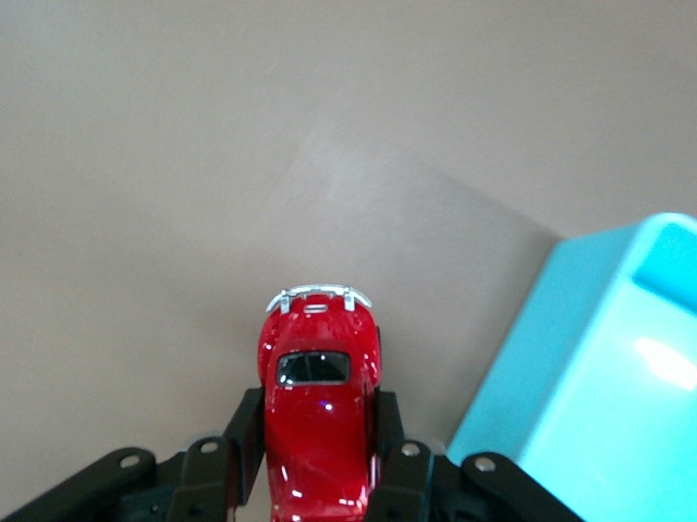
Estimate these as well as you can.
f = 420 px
Input: What's the distance from my viewpoint to the point at (x=628, y=51), in m? Roughly is fine.
Output: 0.31 m
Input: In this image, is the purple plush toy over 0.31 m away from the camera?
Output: no purple plush toy in this image
